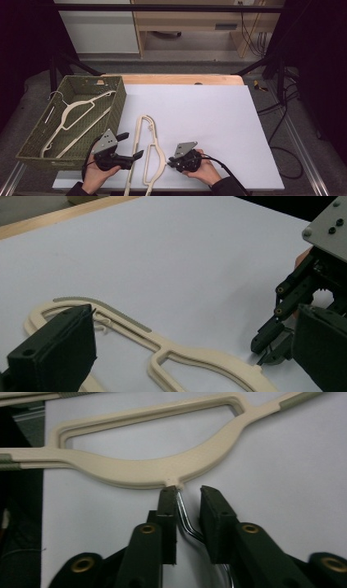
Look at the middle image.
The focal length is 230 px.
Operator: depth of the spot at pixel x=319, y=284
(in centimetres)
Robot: About 22.4 centimetres.
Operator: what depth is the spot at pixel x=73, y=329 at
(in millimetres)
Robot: About 77 millimetres.
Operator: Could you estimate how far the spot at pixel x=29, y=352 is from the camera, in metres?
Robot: About 0.063 metres.
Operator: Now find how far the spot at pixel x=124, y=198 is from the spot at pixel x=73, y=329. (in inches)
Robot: About 22.5 inches.
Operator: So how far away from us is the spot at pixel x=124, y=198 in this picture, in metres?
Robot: About 0.585 metres.
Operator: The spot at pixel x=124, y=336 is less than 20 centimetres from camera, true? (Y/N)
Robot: N.
